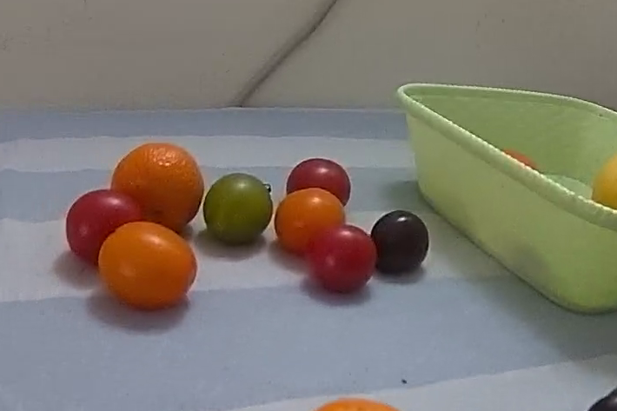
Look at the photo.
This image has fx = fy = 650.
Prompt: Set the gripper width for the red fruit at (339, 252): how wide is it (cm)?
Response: Around 2.5 centimeters

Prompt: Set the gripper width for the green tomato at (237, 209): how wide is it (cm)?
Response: Around 2.8 centimeters

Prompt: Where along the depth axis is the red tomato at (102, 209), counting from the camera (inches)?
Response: Around 8.3 inches

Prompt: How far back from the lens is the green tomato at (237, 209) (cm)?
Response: Around 24.6 centimeters

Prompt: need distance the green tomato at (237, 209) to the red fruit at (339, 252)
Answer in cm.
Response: Around 4.6 centimeters

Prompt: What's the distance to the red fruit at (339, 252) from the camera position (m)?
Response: Around 0.232 meters

